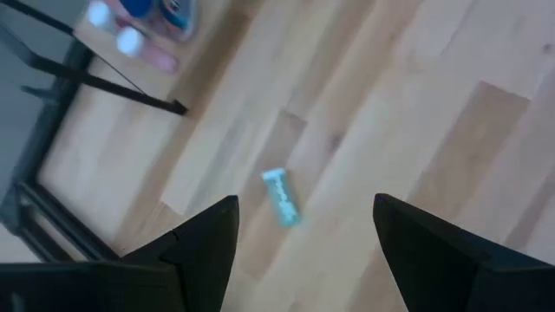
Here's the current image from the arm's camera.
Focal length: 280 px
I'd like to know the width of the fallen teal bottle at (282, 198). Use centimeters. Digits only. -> 2.5
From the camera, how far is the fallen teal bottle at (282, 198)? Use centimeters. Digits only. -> 31.6
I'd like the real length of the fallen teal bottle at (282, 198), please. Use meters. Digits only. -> 0.066
